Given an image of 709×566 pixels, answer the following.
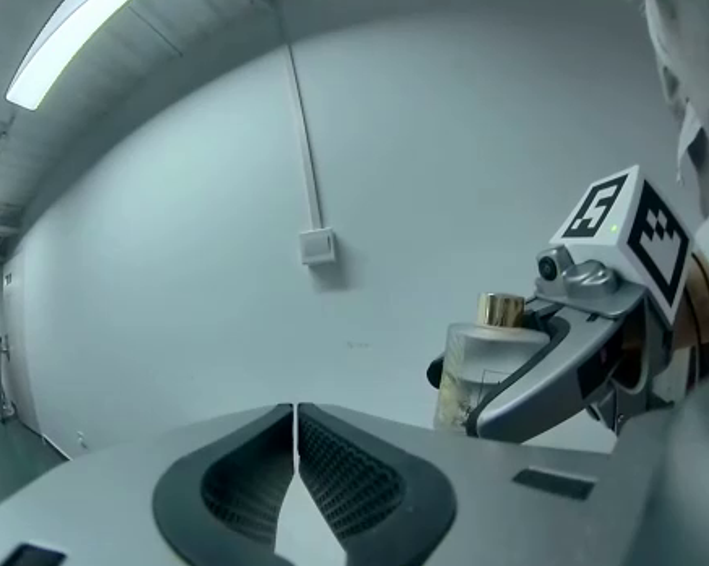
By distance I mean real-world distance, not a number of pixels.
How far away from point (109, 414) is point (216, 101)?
5.317ft

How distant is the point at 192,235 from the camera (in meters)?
0.728

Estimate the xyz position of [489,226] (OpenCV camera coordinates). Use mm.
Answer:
(352, -145, 620)

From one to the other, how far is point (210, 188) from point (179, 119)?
0.471m

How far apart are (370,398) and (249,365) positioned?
0.371 m

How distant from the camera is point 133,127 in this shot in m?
0.833

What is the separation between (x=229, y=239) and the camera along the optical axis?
0.705m

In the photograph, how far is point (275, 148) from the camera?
703 mm

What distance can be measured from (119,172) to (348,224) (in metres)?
1.235

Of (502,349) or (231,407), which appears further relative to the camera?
(231,407)

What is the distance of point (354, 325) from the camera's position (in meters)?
0.643

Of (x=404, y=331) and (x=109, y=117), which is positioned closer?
(x=404, y=331)

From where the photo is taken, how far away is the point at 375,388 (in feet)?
2.058

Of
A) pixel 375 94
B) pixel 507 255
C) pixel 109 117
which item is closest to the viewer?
pixel 507 255

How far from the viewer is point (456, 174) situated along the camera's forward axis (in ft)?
2.086

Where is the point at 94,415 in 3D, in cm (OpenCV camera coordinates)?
(-142.5, 78.4, 78.9)

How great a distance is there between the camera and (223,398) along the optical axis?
0.680 meters

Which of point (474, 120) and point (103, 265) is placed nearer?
point (474, 120)

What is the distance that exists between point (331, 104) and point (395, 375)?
2.709 ft

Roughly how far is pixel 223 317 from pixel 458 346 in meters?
0.725

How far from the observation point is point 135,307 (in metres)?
0.755

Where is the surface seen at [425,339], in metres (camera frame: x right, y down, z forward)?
(0.183, 0.142, 0.622)

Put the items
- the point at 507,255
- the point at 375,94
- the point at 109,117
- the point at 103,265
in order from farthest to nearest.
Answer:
the point at 109,117 → the point at 103,265 → the point at 375,94 → the point at 507,255
